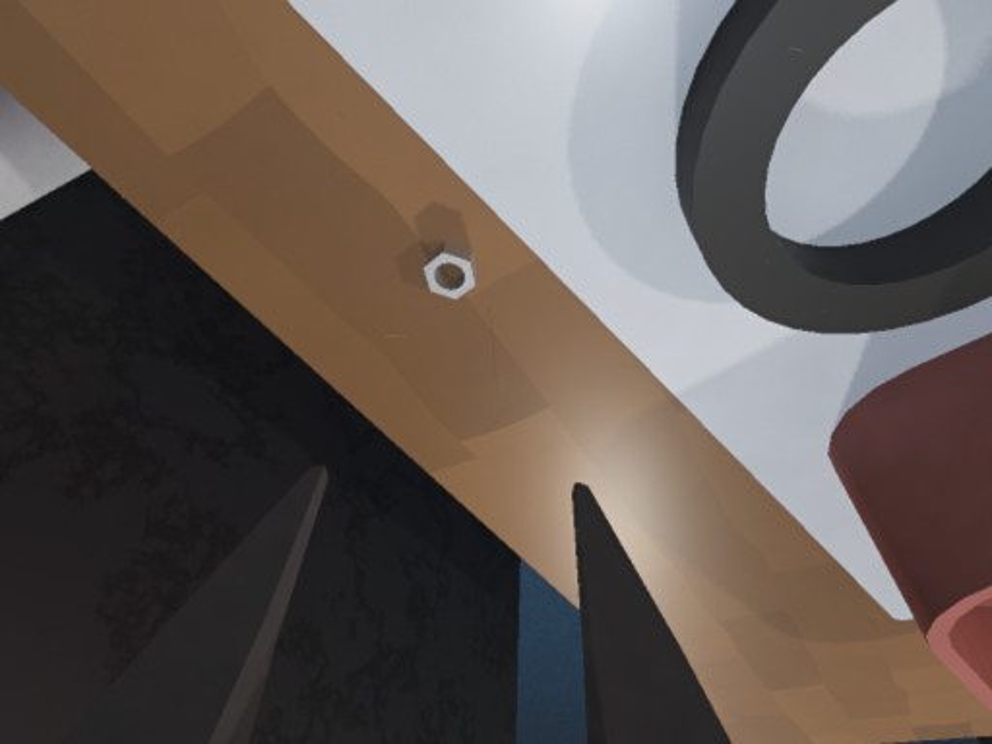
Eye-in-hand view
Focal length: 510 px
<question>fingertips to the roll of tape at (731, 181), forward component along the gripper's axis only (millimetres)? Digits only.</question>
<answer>48</answer>
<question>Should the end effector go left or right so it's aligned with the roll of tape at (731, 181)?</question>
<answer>right</answer>
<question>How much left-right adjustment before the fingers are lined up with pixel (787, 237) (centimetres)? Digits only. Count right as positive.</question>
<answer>10.5</answer>
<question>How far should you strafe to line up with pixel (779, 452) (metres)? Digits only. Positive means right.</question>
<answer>0.141</answer>
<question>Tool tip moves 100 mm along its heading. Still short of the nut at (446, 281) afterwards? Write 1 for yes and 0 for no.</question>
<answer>0</answer>
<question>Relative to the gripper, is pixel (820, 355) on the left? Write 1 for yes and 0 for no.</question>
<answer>0</answer>
